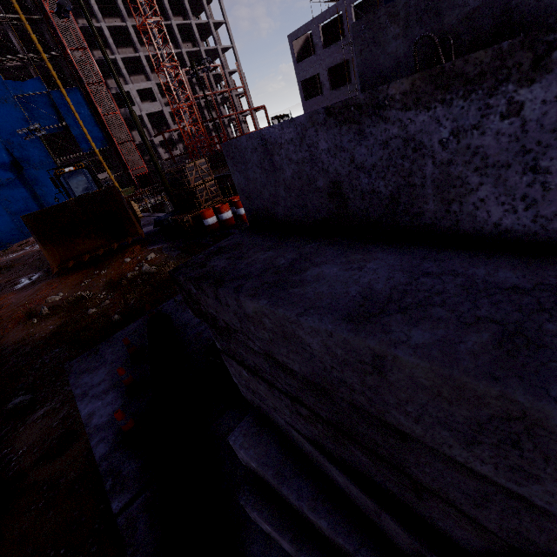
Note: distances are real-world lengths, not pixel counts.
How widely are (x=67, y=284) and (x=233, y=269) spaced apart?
1253 cm

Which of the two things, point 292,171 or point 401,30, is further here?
point 401,30

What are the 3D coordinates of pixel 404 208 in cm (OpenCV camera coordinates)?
(45, -25, 99)

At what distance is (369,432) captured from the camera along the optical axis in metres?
0.95

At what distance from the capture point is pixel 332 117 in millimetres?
1013

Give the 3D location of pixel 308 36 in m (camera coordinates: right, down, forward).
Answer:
(3.74, -30.19, 34.69)

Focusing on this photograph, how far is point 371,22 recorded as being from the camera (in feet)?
6.86

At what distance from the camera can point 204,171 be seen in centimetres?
1194

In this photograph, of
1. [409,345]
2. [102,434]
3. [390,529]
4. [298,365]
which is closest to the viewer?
[409,345]

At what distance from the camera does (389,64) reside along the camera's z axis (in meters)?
2.16

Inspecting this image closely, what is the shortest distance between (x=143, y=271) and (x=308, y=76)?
1379 inches

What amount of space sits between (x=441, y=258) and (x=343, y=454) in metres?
0.93

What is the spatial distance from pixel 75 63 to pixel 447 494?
56.0 m

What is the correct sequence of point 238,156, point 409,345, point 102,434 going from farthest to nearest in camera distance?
point 102,434
point 238,156
point 409,345

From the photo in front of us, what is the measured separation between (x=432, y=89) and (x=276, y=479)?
191 cm

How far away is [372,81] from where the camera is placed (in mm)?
2283

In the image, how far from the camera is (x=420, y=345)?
61 cm

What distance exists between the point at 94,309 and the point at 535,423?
367 inches

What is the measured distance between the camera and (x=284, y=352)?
1022 millimetres

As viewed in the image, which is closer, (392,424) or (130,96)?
(392,424)

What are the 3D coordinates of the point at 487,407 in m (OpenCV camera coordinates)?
(0.39, 0.24, 0.52)

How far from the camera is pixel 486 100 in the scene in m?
0.69

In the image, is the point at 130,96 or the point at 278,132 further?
the point at 130,96
